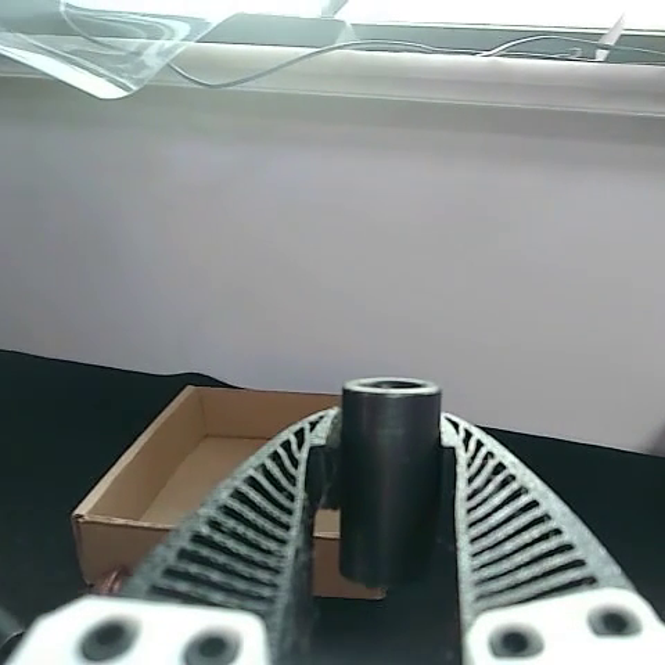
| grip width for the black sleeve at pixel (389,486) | 0.020 m. |
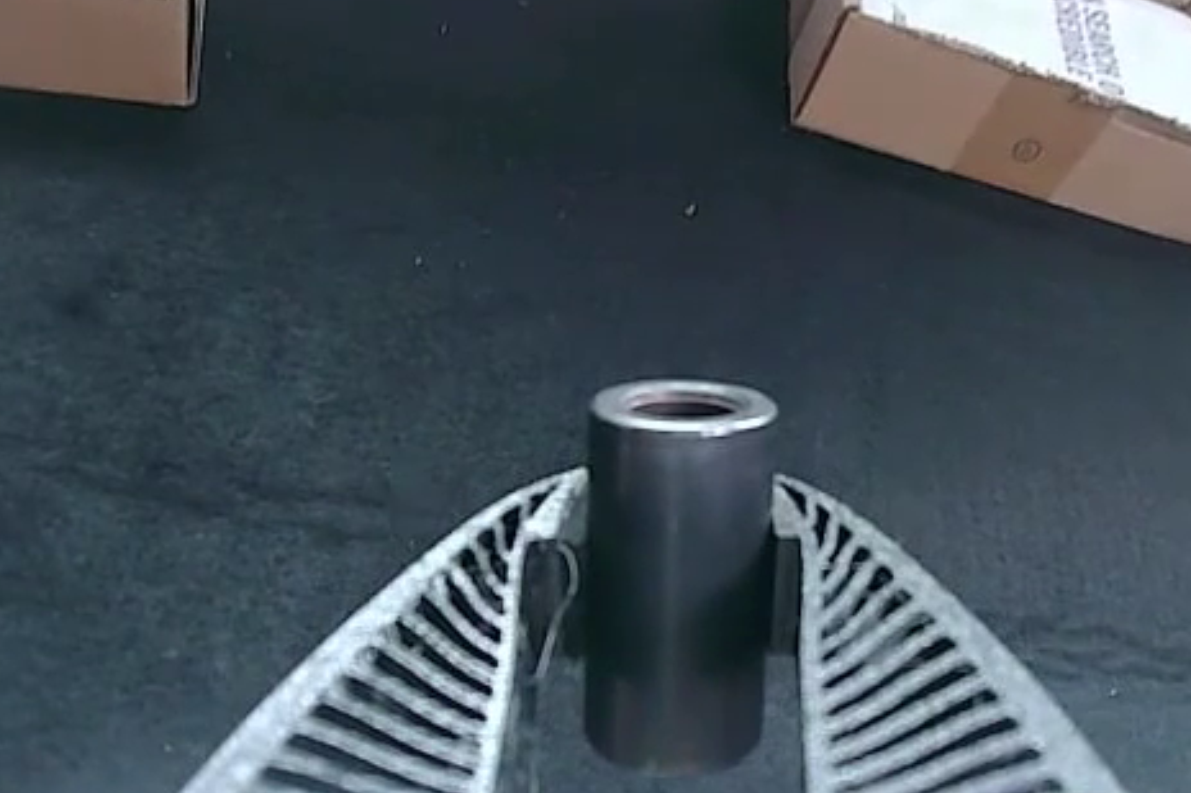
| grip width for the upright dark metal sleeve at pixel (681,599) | 0.020 m. |
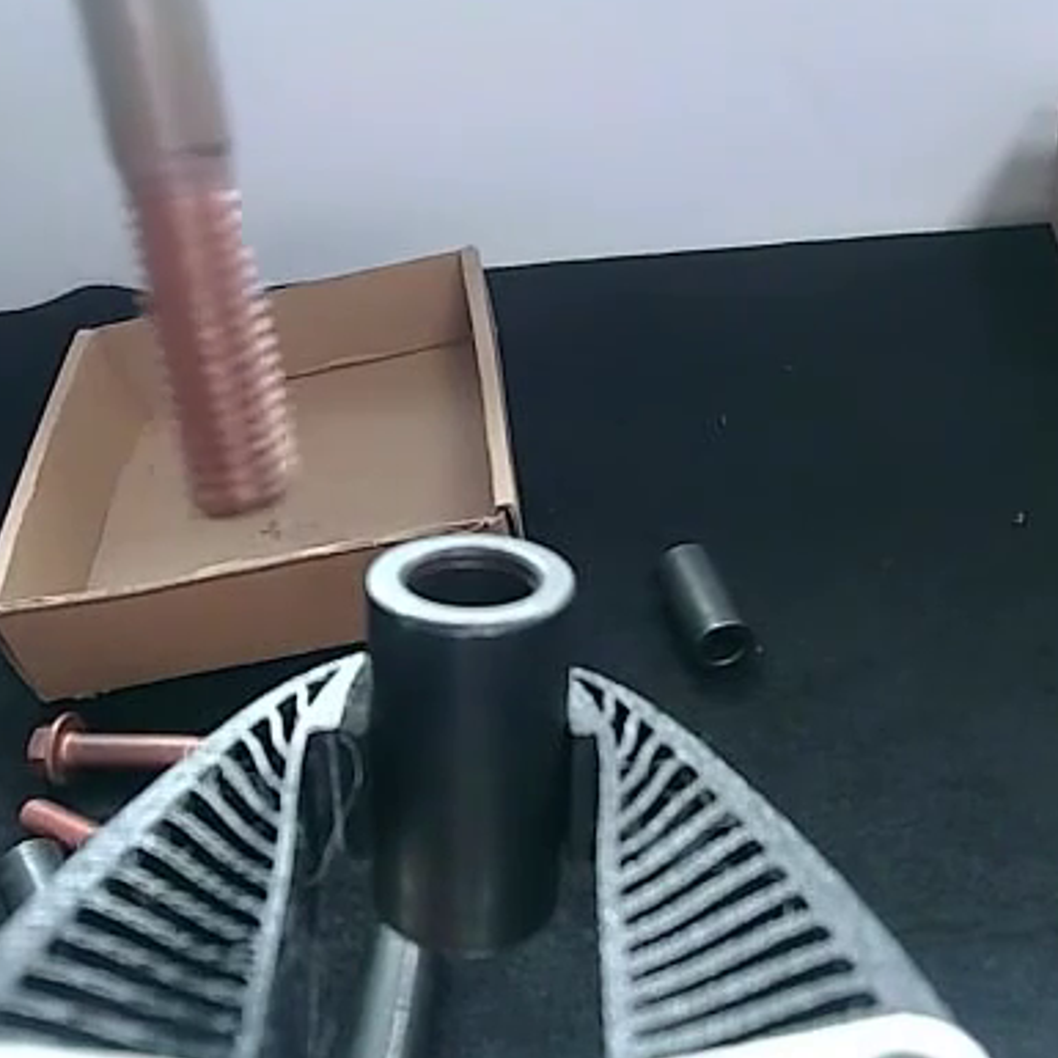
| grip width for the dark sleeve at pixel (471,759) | 0.020 m. |
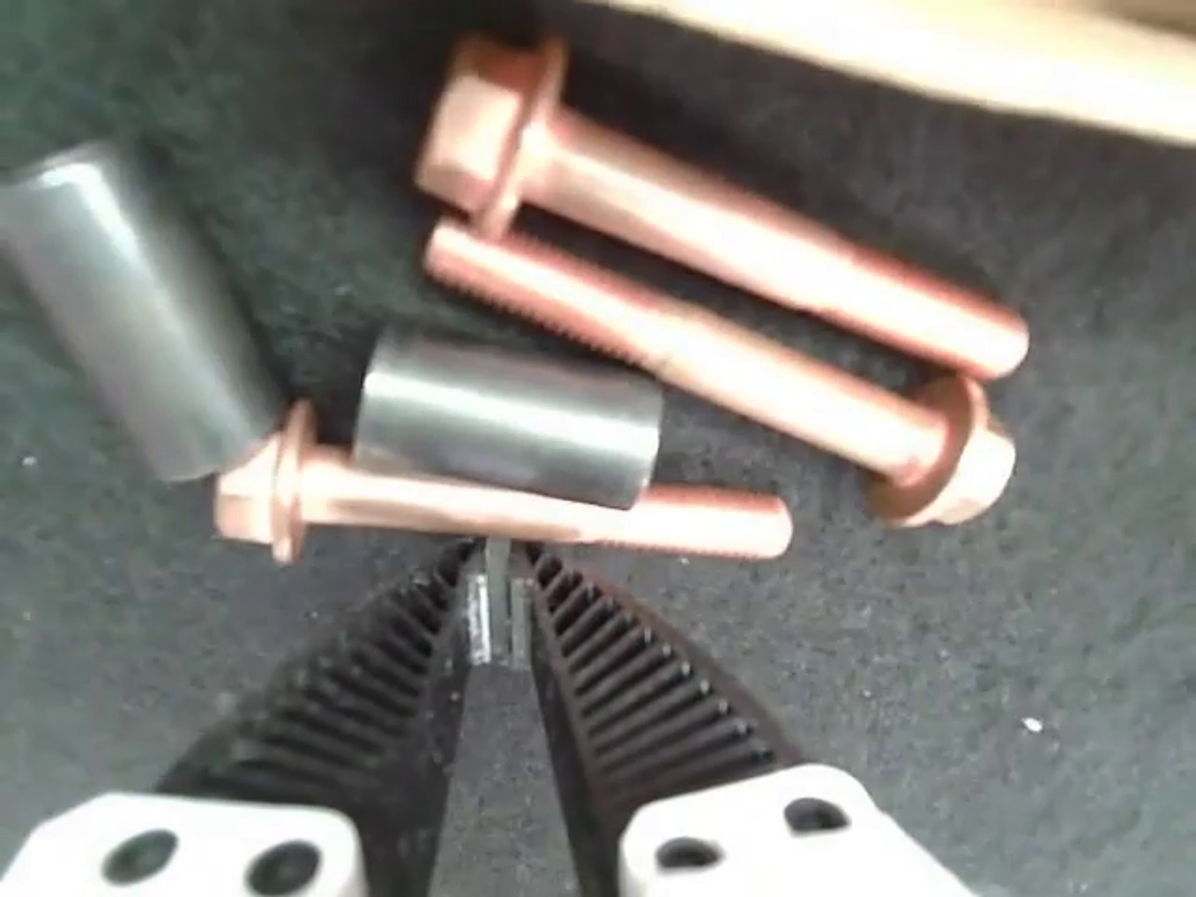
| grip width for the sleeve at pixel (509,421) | 0.018 m. |
